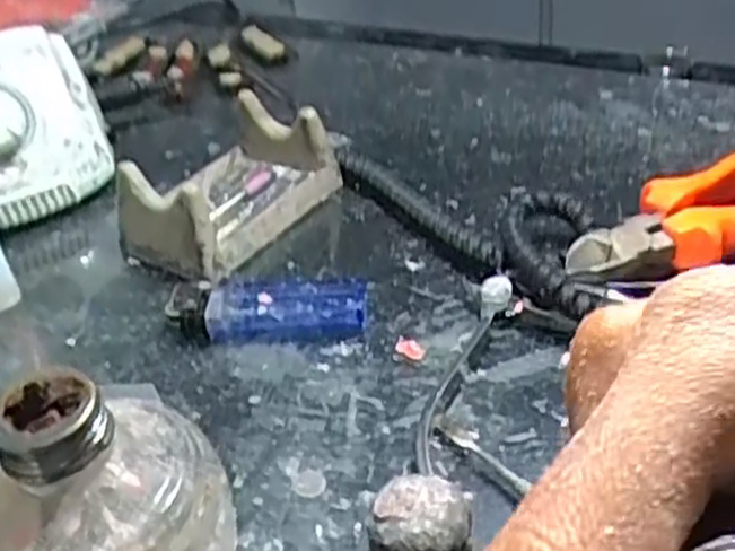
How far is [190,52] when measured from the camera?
1.961ft

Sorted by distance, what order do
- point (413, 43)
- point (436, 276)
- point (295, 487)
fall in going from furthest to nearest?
point (413, 43)
point (436, 276)
point (295, 487)

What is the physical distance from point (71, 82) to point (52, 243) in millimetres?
84

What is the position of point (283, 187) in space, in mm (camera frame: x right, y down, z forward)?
(-41, -43, 442)

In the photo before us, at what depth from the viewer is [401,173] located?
465 mm

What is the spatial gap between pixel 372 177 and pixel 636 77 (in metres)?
0.189

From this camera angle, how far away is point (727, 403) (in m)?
0.100

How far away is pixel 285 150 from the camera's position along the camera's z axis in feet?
1.508

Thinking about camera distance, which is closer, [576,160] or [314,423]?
[314,423]

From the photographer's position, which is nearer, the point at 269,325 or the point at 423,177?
the point at 269,325

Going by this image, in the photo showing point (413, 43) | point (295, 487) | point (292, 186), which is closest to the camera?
point (295, 487)

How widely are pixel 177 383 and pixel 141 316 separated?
0.163 feet

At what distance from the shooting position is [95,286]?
41.9 centimetres

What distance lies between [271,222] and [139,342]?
0.086 meters

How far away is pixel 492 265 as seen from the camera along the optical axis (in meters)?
0.382

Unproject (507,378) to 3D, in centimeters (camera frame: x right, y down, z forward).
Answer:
(5.3, 3.9, 33.7)

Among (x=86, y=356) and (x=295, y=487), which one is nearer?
(x=295, y=487)

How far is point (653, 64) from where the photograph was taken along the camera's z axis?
0.526 metres

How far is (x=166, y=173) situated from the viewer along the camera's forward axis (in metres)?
0.492

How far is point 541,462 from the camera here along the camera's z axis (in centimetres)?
30.6

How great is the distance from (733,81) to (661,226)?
0.191m

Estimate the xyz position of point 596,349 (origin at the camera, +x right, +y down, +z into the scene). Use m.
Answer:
(0.033, 0.011, 0.127)

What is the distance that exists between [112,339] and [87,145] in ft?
0.405
